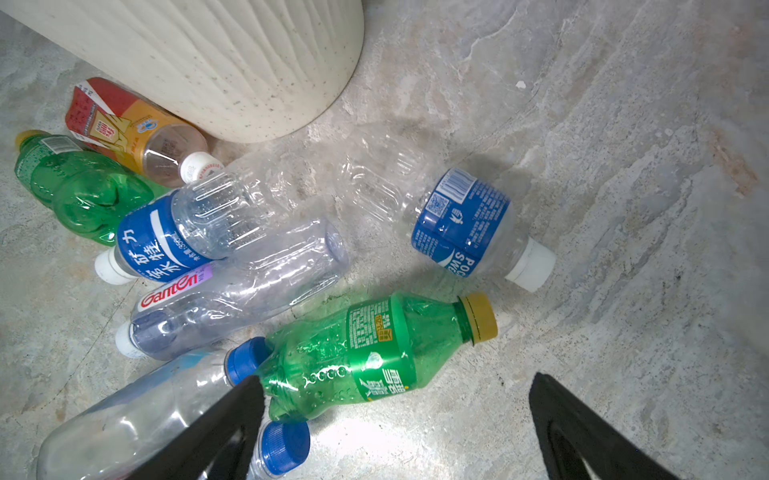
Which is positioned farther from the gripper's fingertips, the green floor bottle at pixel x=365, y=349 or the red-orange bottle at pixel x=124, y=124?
the red-orange bottle
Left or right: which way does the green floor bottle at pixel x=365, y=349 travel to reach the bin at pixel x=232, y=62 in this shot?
left
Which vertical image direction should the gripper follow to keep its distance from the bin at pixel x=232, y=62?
down
